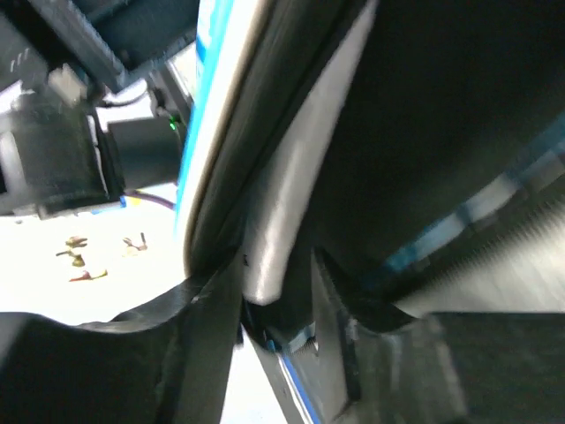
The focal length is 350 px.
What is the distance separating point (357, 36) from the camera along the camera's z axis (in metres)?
0.100

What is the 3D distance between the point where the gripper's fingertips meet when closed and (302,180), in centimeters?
4.0

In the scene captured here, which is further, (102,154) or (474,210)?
(102,154)

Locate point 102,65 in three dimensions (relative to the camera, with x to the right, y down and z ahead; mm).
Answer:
(-67, -52, 123)

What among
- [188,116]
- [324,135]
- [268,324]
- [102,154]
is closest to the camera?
[324,135]

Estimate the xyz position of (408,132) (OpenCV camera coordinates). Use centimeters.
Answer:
(3.9, -2.5, 11.2)

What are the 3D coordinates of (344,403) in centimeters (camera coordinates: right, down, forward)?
(1.1, 3.9, 6.9)

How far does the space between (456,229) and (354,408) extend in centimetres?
6.4

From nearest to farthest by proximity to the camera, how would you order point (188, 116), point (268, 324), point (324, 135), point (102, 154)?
point (324, 135) < point (268, 324) < point (102, 154) < point (188, 116)

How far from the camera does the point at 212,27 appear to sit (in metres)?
0.080

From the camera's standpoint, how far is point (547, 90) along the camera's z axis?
77mm

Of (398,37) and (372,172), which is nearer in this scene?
(398,37)

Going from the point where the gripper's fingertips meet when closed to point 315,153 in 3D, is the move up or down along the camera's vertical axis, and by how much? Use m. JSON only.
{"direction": "up", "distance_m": 0.038}

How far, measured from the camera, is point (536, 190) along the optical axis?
8.5 centimetres

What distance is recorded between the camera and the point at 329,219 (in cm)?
16.2

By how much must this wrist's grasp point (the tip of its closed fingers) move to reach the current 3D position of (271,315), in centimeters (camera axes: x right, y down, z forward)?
(-0.6, 5.1, 7.8)

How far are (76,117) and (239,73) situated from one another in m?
0.232

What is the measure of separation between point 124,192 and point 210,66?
0.805 feet

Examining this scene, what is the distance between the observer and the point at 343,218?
15.3 cm

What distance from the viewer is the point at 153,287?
746 mm

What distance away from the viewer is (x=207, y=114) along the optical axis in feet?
0.289

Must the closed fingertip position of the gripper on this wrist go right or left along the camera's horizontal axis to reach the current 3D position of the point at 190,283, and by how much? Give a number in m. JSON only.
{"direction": "left", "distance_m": 0.023}

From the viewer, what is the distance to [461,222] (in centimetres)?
10.5

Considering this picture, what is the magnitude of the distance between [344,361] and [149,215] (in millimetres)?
752

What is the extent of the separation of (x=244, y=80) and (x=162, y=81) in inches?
11.85

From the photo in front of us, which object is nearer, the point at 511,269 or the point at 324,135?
the point at 511,269

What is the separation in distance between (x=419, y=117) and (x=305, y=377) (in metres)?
0.190
